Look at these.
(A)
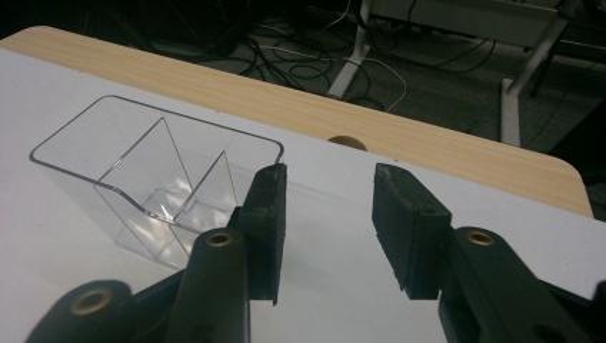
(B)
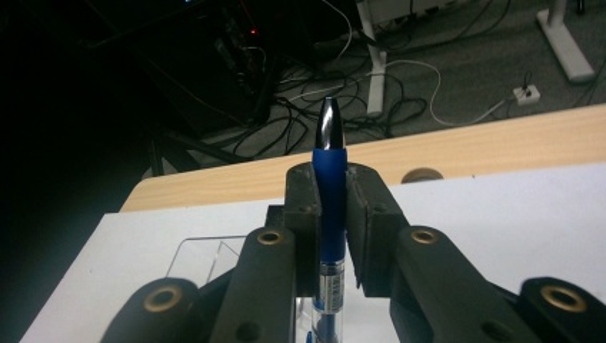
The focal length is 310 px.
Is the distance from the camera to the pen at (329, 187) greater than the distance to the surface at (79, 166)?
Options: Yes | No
No

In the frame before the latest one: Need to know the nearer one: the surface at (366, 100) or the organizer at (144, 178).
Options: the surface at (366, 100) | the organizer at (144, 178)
the organizer at (144, 178)

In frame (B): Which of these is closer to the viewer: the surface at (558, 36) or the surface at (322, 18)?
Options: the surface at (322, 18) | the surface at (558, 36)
the surface at (558, 36)

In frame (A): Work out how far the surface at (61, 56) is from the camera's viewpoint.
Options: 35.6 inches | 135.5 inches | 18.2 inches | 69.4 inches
18.2 inches

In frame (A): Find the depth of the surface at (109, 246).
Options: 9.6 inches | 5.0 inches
9.6 inches

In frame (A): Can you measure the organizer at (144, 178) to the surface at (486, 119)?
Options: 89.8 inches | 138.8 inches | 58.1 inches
58.1 inches

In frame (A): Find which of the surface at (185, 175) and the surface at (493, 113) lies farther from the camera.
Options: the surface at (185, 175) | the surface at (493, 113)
the surface at (493, 113)

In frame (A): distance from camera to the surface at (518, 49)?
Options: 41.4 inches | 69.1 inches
69.1 inches

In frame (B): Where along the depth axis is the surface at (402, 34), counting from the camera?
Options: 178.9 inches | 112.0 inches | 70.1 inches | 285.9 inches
70.1 inches

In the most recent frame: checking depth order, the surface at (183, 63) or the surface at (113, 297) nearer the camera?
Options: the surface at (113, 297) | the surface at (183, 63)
the surface at (113, 297)

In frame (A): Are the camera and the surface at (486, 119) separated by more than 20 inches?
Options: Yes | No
Yes

